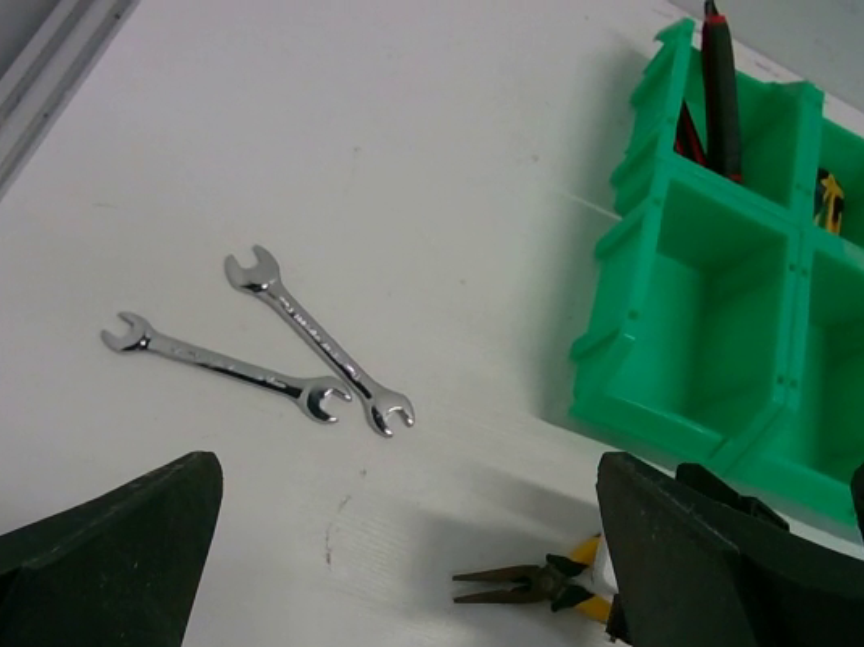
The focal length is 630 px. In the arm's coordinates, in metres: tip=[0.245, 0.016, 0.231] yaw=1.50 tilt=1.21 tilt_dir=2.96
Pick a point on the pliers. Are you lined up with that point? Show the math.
Pliers: at (548, 581)
Where the gripper would land, going straight down: (310, 541)
Offset right in the picture ~ 0.146 m
Offset up in the picture ~ -0.022 m
Picture right, in the arm's axes = (cos(yaw), sin(yaw)) = (cos(1.50), sin(1.50)) = (0.071, 0.997)
Picture up, in the arm's axes = (-sin(yaw), cos(yaw)) = (-0.997, 0.071)
Move = offset right * picture right + offset up * picture up = 0.146 * (0.071, 0.997) + (-0.022) * (-0.997, 0.071) = (0.032, 0.144) m
Goal = tip + move = (0.245, 0.016) + (0.032, 0.144) = (0.277, 0.160) m
Distance to move = sqrt(0.032**2 + 0.144**2) = 0.148 m
Lined up (within 0.02 m)? 0.148 >= 0.02, so no
